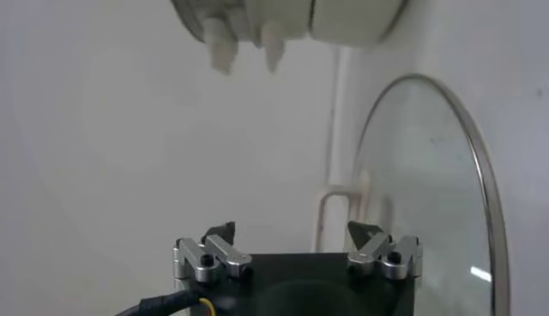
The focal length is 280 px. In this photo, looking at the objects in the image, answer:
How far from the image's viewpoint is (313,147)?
68.3cm

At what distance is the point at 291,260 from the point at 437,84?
196mm

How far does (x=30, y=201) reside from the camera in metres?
0.727

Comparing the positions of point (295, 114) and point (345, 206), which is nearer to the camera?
point (345, 206)

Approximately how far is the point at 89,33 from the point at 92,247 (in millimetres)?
539

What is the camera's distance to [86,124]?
27.57 inches

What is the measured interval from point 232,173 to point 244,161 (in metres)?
0.044

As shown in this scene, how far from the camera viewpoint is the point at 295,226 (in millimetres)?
709

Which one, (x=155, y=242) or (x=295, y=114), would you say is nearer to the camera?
(x=295, y=114)

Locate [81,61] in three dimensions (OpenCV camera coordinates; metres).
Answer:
(-0.472, -0.246, 0.683)

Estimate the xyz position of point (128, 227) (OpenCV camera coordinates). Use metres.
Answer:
(-0.381, 0.167, 0.732)

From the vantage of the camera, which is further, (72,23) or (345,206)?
(72,23)

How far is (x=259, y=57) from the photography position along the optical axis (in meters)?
0.667

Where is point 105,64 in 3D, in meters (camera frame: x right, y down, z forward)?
(-0.411, -0.238, 0.683)

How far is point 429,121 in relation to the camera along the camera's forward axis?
24.8 centimetres

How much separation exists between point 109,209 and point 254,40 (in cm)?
63.9

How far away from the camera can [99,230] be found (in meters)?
0.735

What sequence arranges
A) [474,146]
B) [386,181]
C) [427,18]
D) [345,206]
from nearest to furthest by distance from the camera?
[474,146], [427,18], [386,181], [345,206]

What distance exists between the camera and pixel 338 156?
596 mm

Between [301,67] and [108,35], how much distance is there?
47.1cm

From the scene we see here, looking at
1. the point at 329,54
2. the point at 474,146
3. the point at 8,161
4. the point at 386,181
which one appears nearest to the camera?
the point at 474,146

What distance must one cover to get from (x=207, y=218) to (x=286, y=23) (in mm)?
557

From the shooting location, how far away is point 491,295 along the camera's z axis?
0.531 feet
